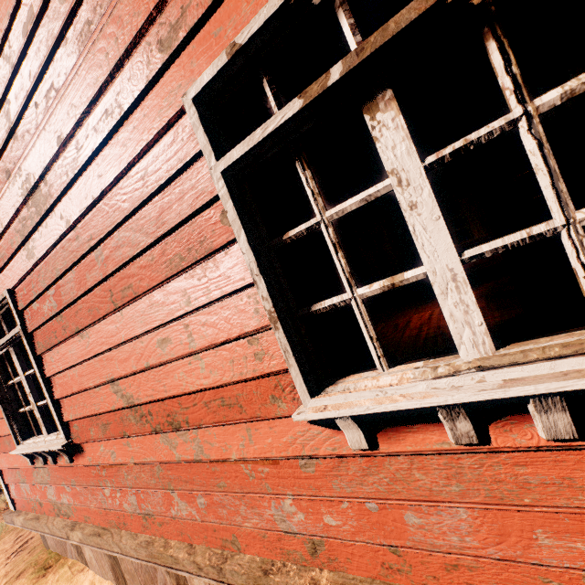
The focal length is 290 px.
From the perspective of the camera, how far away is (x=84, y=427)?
97.8 inches

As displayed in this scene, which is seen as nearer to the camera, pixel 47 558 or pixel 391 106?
pixel 391 106

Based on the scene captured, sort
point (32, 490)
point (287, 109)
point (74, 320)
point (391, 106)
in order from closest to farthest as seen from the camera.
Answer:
point (391, 106), point (287, 109), point (74, 320), point (32, 490)

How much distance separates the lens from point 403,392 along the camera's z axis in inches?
41.7

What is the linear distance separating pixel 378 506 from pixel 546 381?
2.88ft

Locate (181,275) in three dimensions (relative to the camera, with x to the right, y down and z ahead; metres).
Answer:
(-0.60, -0.09, 1.57)

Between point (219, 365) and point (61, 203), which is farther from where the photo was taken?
point (61, 203)

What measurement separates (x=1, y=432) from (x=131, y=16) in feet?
15.5

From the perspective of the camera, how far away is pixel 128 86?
57.9 inches

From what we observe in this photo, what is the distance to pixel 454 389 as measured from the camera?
0.95 meters

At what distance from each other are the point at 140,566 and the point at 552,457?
354 centimetres

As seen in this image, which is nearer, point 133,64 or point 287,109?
point 287,109

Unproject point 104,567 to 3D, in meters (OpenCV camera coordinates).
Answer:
(-2.04, 2.98, 3.17)

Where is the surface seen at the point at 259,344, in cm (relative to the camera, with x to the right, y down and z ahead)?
(-16, 25, 140)

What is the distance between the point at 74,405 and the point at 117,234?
170cm

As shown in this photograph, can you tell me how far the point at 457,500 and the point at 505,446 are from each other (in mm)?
295

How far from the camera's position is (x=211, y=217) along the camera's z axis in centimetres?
139

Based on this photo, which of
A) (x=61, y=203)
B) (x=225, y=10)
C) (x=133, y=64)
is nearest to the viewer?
(x=225, y=10)

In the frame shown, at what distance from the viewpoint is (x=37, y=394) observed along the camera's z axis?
305cm

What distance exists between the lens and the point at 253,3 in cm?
109

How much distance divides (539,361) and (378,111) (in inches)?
36.8

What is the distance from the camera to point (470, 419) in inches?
38.3

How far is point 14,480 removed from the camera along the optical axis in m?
3.76
